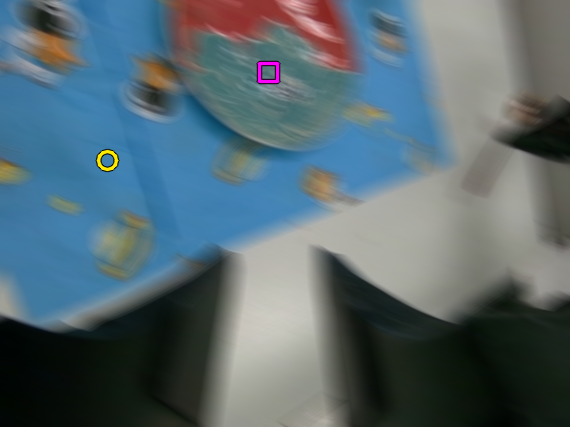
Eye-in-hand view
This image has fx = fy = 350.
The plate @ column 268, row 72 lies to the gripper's left.
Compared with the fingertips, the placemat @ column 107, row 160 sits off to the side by 15 cm to the left.
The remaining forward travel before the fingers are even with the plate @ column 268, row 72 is 27 cm.
